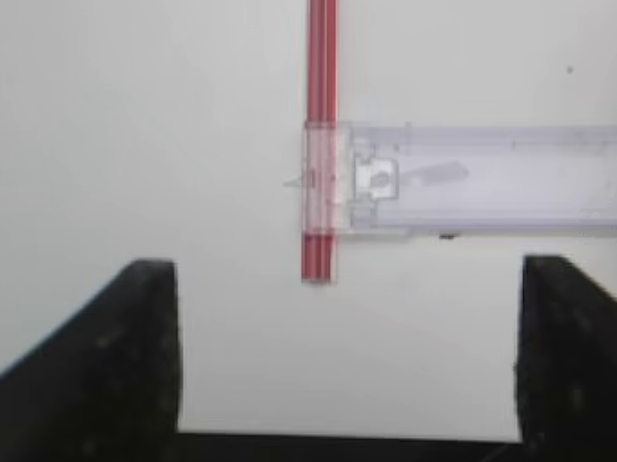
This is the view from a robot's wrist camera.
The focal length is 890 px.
the red strip located at (318, 247) from gripper fingertips	17.9 cm.
